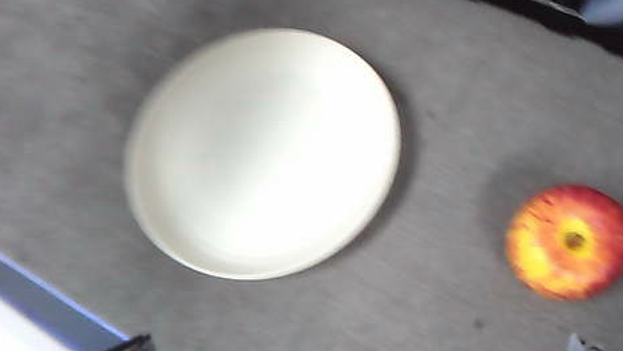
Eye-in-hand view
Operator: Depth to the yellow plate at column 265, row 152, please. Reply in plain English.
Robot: Looking through the camera, the yellow plate at column 265, row 152 is about 46.2 centimetres away.
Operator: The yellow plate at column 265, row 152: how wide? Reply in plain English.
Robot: The span of the yellow plate at column 265, row 152 from edge to edge is 21.1 centimetres.
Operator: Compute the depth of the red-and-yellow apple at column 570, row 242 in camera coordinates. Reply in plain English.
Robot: The camera sees the red-and-yellow apple at column 570, row 242 at a depth of 35.1 centimetres.
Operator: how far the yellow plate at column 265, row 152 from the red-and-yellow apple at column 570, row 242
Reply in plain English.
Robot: The real-world distance between the yellow plate at column 265, row 152 and the red-and-yellow apple at column 570, row 242 is approximately 23.9 centimetres.
